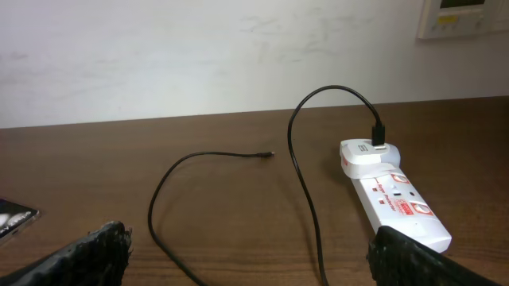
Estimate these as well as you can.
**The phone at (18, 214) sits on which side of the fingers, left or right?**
left

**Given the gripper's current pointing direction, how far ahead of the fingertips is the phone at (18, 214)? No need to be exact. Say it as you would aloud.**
twenty-one centimetres

